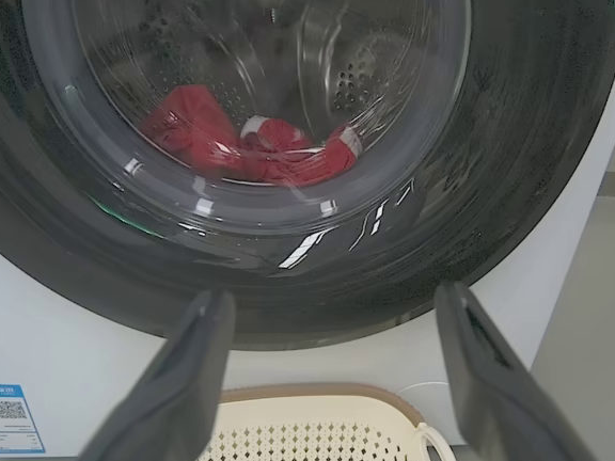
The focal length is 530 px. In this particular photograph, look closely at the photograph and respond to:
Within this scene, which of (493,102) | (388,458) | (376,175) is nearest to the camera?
(493,102)

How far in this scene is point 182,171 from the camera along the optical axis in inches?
18.37

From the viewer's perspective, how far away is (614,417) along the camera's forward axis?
65.0 cm

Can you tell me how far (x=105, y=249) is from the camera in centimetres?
39.7

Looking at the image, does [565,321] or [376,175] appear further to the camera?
[565,321]

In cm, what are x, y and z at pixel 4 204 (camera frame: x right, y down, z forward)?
(-20.9, -1.8, 37.5)

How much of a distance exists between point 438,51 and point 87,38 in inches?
10.67

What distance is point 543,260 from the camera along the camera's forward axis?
1.511 ft

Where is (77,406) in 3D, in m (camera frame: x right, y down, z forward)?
(-0.220, 0.169, 0.523)

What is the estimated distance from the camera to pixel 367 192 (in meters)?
0.43

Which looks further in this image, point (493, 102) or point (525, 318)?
point (525, 318)

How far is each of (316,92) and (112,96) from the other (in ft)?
0.57

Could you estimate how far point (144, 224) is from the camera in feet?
1.34

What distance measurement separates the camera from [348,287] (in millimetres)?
410

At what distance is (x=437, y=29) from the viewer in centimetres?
37.5

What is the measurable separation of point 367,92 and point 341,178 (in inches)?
3.09

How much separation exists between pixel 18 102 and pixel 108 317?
17.2 cm

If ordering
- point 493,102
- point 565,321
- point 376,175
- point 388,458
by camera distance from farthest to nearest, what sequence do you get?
point 565,321 > point 388,458 > point 376,175 > point 493,102

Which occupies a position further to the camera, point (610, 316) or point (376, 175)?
point (610, 316)

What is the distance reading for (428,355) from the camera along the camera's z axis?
51.6 centimetres

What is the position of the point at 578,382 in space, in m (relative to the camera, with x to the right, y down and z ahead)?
(0.374, 0.212, 0.700)

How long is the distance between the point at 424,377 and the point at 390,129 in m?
0.26

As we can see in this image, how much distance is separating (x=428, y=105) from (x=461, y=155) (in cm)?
5.2
